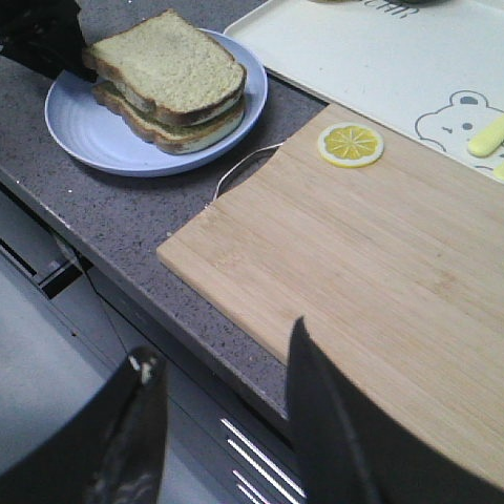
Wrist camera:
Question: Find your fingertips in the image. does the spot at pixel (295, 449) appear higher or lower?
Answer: lower

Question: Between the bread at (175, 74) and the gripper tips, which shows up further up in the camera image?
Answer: the bread at (175, 74)

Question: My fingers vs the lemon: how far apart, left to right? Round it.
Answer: 12 centimetres right

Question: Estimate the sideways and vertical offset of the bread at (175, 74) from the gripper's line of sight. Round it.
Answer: 4 centimetres left, 5 centimetres up

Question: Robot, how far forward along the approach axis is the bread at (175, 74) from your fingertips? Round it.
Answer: around 42 centimetres

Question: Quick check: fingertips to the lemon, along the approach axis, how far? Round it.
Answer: around 37 centimetres

